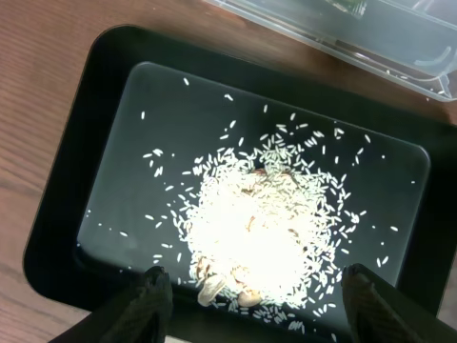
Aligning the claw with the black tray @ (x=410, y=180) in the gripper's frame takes 12.3 centimeters to the right and 4.0 centimeters down.
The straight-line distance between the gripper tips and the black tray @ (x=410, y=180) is 19.3 centimeters.
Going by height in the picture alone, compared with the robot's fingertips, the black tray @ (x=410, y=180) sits higher.
